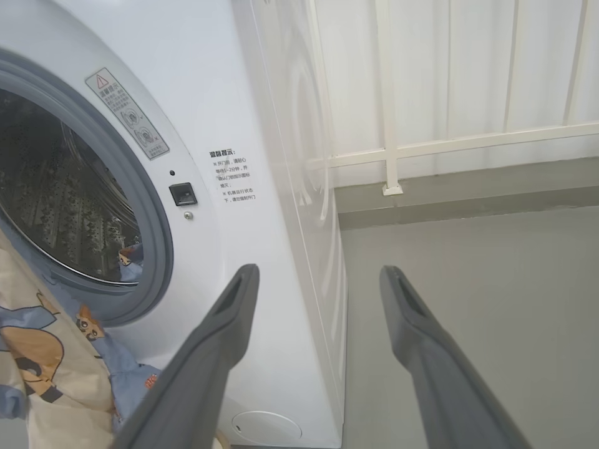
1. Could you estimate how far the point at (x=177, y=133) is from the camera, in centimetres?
25.7 centimetres
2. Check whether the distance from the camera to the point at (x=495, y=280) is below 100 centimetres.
Yes
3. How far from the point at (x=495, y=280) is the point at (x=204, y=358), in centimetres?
85.7 centimetres
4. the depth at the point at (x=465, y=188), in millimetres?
1087 millimetres
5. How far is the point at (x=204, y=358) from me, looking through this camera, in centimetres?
7.0 centimetres
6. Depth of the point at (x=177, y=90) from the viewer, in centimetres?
24.2 centimetres
